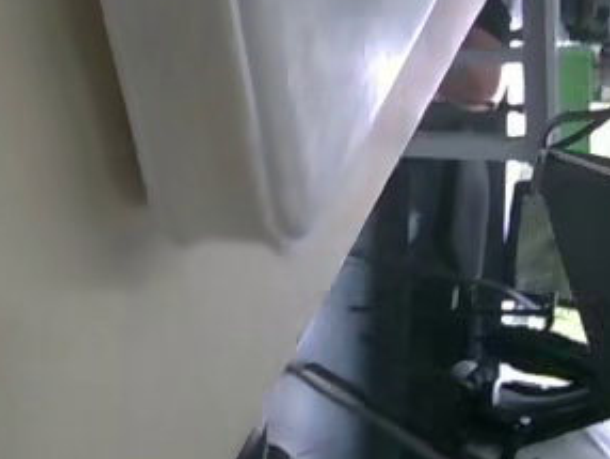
The spot at pixel (67, 127) — depth (meters)? Roughly is fine.
=> 0.13 m
The spot at pixel (180, 304) — depth (meters)? Roughly is fine.
=> 0.17 m
The spot at pixel (169, 180) — depth (meters)? Roughly is fine.
=> 0.13 m
